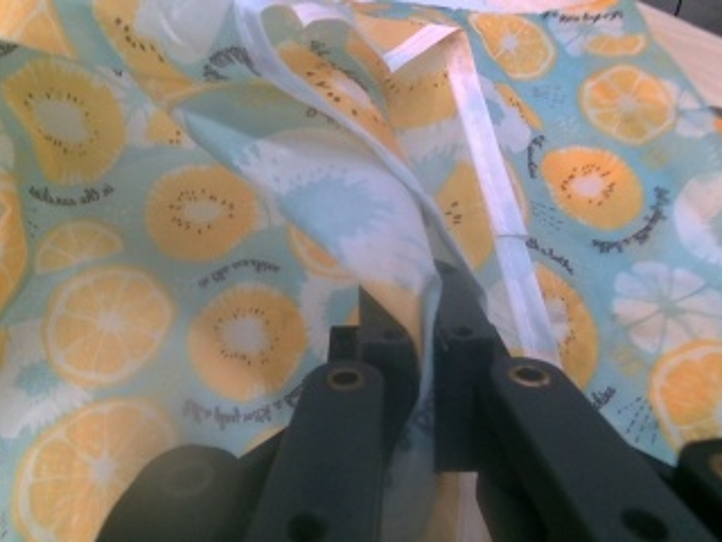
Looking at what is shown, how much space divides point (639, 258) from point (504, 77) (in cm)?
11.8

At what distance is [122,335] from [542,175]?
7.44 inches

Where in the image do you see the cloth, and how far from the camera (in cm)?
[224, 226], 17.1 cm

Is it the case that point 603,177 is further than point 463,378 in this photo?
Yes

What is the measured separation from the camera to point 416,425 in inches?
3.29

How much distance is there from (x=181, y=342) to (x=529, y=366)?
0.121 metres

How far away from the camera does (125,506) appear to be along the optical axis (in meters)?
0.053

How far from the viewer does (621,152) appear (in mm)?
243

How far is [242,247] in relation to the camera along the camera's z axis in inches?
6.67

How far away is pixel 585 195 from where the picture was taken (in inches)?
8.98

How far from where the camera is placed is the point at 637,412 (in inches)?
6.95

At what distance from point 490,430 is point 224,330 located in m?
0.109

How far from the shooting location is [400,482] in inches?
3.33

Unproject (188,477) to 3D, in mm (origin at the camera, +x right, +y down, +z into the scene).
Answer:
(-20, 24, 57)

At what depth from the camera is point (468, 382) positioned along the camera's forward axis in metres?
0.079

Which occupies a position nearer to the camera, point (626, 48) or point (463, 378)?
point (463, 378)

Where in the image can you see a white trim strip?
[495,170]

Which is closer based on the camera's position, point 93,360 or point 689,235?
point 93,360

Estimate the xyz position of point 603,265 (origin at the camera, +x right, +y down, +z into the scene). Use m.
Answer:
(0.104, -0.002, 0.209)
